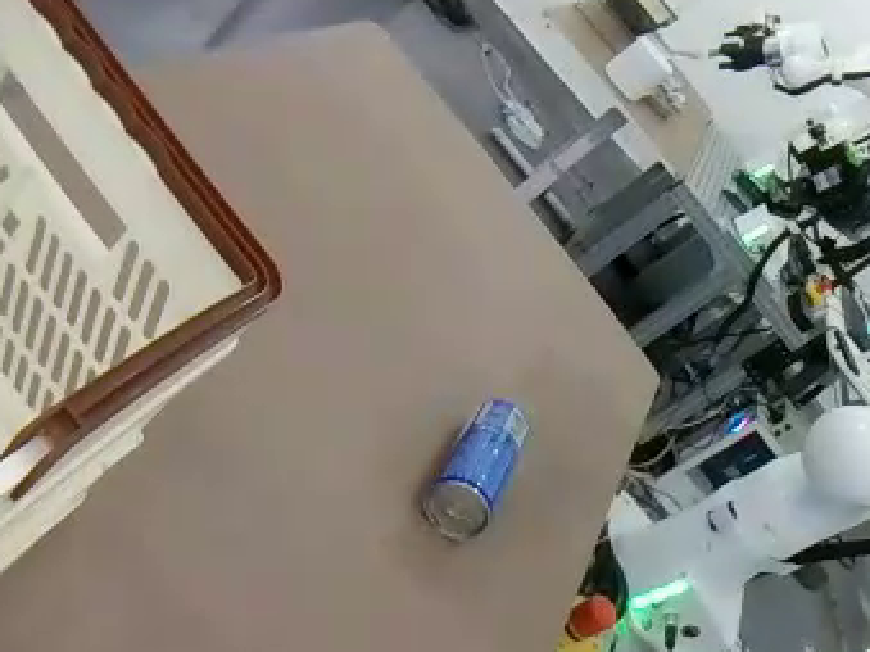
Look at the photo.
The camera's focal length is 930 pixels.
So which is further, the Shopping basket at (168, 247) or the blue can at (476, 468)? Reply in plain English.
My answer is the blue can.

For a 3 centimeters opening, is the blue can at (476, 468) narrow enough?
No.

Estimate how far the Shopping basket at (168, 247) lies from the blue can at (476, 468) in the physical scene. Answer in centimeters. Reply in plain English.
About 36 centimeters apart.

